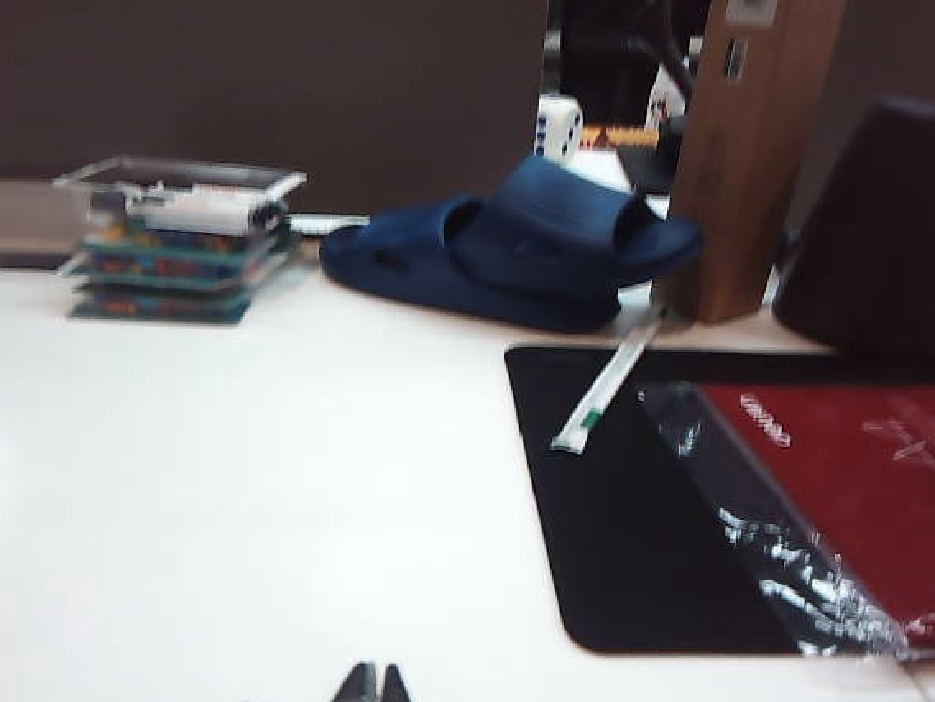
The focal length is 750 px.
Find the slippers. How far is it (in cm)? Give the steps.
Pixel: (508, 247)
Endpoints: (495, 319), (528, 156)
Size in the image = √((528 − 495)² + (319 − 156)²) = 166 px
True size ≈ 12.6 cm
Distance from the camera = focal length × true size / size in the image = 750 × 12.6 / 166 = 56.9 cm
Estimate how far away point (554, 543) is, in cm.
35.6
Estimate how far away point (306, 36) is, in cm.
67.4
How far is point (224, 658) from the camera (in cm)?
29.2
